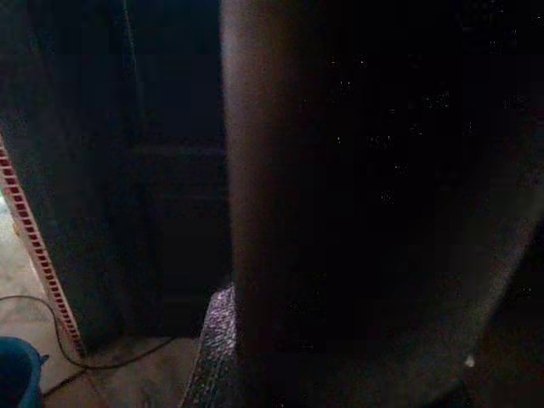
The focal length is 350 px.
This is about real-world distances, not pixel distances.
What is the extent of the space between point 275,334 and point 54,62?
62.8 cm

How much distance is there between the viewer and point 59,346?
92.1 centimetres

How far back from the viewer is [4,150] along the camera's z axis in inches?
22.72

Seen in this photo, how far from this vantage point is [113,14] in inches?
19.74

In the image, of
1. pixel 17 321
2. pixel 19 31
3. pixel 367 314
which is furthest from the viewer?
pixel 17 321

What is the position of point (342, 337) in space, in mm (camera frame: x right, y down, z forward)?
(12, 24, 61)

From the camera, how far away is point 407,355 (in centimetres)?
6.1

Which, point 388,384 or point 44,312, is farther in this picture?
point 44,312

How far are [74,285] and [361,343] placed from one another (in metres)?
0.876

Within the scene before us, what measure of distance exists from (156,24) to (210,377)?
1.828 ft

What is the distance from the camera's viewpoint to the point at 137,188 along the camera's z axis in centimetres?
67.2

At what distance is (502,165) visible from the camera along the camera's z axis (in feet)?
0.163

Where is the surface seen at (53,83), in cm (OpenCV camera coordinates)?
(-35.2, -18.9, 55.3)

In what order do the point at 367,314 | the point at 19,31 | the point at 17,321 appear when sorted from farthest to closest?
the point at 17,321 → the point at 19,31 → the point at 367,314

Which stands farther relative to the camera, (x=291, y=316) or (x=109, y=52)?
(x=109, y=52)

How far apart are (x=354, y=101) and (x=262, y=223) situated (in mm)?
26

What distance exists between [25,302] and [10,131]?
71.2 centimetres

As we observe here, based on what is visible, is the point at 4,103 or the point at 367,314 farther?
the point at 4,103

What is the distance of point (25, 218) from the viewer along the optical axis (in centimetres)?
65.8

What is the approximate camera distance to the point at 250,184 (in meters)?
0.060

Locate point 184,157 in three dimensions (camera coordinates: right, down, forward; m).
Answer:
(-0.162, -0.080, 0.635)

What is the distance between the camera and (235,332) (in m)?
0.072

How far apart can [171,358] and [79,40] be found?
74.8cm
